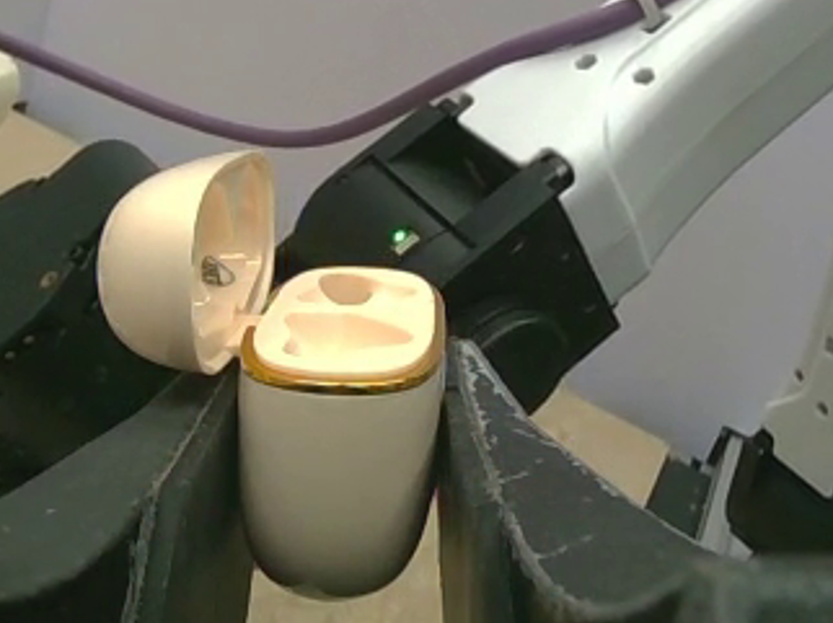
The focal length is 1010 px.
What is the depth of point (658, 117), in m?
0.269
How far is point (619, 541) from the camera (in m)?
0.076
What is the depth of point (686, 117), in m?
0.273
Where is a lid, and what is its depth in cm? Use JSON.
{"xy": [184, 264], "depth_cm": 10.4}
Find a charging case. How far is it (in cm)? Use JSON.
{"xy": [340, 350], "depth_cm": 11.1}
